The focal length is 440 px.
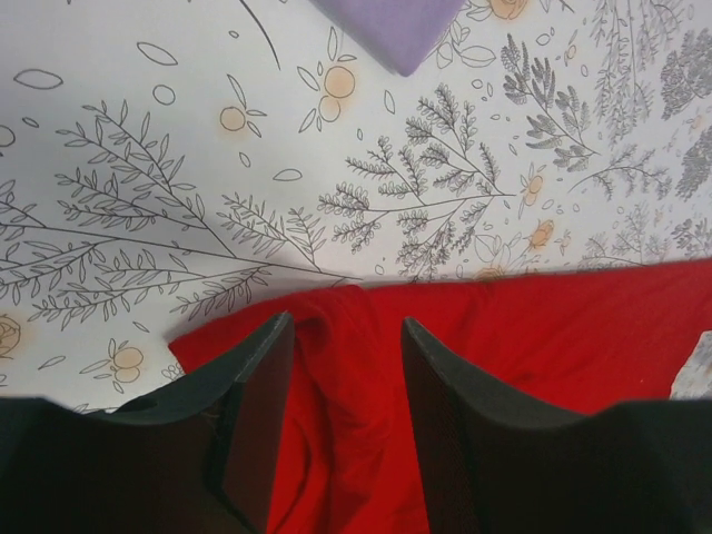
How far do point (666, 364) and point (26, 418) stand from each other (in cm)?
61.8

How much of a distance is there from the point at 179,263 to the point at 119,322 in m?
0.030

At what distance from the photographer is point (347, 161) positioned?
0.176m

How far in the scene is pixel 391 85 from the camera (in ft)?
0.561

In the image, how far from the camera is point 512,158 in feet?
0.737

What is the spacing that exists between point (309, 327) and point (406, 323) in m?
0.061

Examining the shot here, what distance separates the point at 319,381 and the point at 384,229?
7.4cm

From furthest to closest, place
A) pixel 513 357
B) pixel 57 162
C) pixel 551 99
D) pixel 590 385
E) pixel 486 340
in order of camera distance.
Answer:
1. pixel 590 385
2. pixel 513 357
3. pixel 486 340
4. pixel 551 99
5. pixel 57 162

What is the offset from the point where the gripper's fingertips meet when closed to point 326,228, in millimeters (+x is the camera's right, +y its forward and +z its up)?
(-7, 36, 36)

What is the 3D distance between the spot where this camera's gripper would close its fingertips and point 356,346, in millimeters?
51

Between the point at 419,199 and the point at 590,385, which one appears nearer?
the point at 419,199

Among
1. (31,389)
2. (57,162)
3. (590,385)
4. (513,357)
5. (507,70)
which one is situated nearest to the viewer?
(57,162)

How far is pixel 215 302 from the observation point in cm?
17.4

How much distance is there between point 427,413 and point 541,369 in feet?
0.918

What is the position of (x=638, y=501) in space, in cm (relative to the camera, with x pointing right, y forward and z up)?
(2.1, 3.2, -1.7)

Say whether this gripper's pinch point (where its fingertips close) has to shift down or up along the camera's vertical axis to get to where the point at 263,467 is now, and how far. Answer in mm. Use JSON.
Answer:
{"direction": "down", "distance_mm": 28}

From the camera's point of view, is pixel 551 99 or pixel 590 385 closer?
pixel 551 99

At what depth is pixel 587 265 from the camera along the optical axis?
0.314 meters

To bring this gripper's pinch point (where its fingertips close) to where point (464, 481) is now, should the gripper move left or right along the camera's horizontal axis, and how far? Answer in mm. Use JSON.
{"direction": "right", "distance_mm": 19}

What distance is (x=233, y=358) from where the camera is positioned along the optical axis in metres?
0.101

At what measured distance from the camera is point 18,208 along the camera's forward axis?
0.127 m

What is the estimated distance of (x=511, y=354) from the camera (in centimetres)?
29.9

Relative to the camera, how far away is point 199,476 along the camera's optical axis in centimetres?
6.0

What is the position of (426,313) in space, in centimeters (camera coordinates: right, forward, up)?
(4.3, 23.5, -2.3)

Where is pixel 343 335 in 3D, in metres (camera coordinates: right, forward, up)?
(-0.002, 0.190, -0.028)
